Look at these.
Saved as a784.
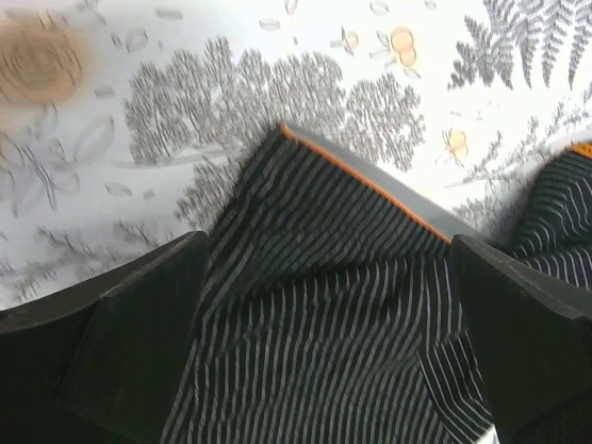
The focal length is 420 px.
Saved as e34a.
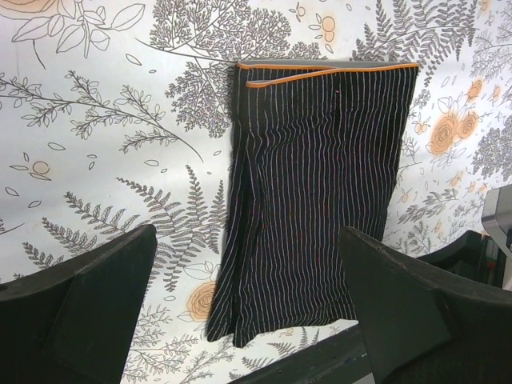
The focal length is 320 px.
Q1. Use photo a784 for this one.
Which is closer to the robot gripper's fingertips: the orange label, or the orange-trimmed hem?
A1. orange-trimmed hem

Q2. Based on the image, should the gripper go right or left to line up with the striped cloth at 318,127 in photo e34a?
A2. right

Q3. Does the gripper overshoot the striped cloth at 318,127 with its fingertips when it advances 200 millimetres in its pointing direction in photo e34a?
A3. yes

